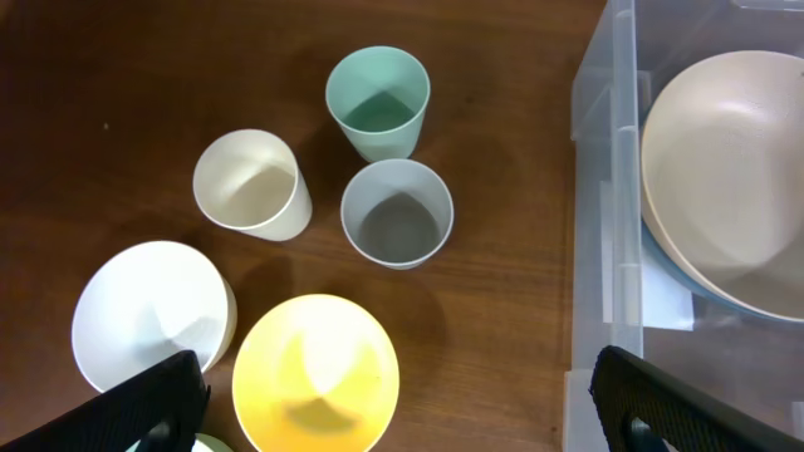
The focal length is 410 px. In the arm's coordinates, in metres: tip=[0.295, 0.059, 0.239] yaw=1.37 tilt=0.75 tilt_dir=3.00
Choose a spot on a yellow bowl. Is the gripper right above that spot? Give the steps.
Yellow bowl: pixel (317, 368)
Going straight down, the gripper lands at: (416, 354)
Offset right in the picture ≈ -0.081 m
Offset up in the picture ≈ -0.011 m
Picture right, in the arm's axes = (cos(yaw), sin(yaw)) = (cos(1.37), sin(1.37)) = (0.199, 0.980)
Picture up, in the arm's axes = (-sin(yaw), cos(yaw)) = (-0.980, 0.199)
Move = offset right * picture right + offset up * picture up = -0.081 * (0.199, 0.980) + (-0.011) * (-0.980, 0.199) = (-0.005, -0.082) m
New position = tip + move = (0.295, 0.059) + (-0.005, -0.082) = (0.290, -0.023) m
Distance to move = sqrt((-0.005)^2 + (-0.082)^2) = 0.082 m
Lined up (within 0.02 m)? 0.082 >= 0.02, so no
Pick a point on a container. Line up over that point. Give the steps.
Container: pixel (733, 353)
Going straight down, the gripper lands at: (416, 354)
Offset right in the picture ≈ 0.253 m
Offset up in the picture ≈ 0.004 m
Picture right, in the arm's axes = (cos(yaw), sin(yaw)) = (cos(1.37), sin(1.37)) = (0.199, 0.980)
Picture up, in the arm's axes = (-sin(yaw), cos(yaw)) = (-0.980, 0.199)
Move = offset right * picture right + offset up * picture up = 0.253 * (0.199, 0.980) + 0.004 * (-0.980, 0.199) = (0.046, 0.249) m
New position = tip + move = (0.295, 0.059) + (0.046, 0.249) = (0.341, 0.308) m
Distance to move = sqrt(0.046^2 + 0.249^2) = 0.253 m
Already lined up (within 0.02 m)? 0.253 >= 0.02, so no
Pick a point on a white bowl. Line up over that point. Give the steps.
White bowl: pixel (157, 308)
Going straight down, the gripper lands at: (416, 354)
Offset right in the picture ≈ -0.227 m
Offset up in the picture ≈ 0.036 m
Picture right, in the arm's axes = (cos(yaw), sin(yaw)) = (cos(1.37), sin(1.37)) = (0.199, 0.980)
Picture up, in the arm's axes = (-sin(yaw), cos(yaw)) = (-0.980, 0.199)
Move = offset right * picture right + offset up * picture up = -0.227 * (0.199, 0.980) + 0.036 * (-0.980, 0.199) = (-0.080, -0.215) m
New position = tip + move = (0.295, 0.059) + (-0.080, -0.215) = (0.215, -0.156) m
Distance to move = sqrt((-0.080)^2 + (-0.215)^2) = 0.229 m
Already lined up (within 0.02 m)? 0.229 >= 0.02, so no
